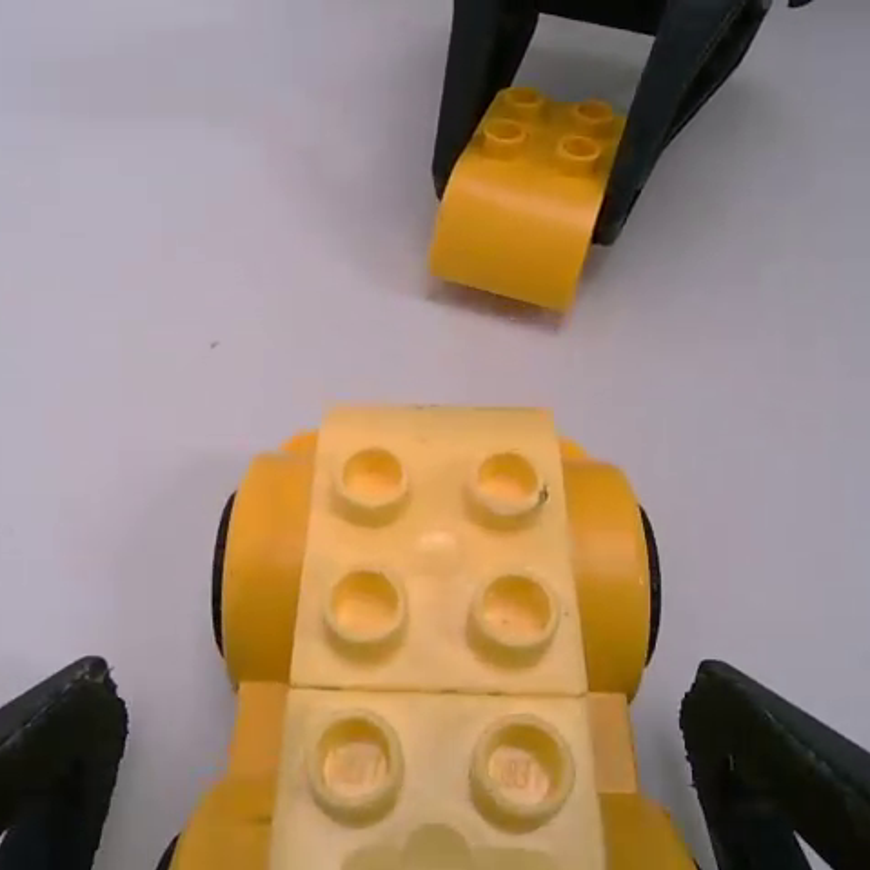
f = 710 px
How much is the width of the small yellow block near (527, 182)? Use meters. 0.03 m
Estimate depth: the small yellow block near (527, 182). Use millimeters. 148 mm
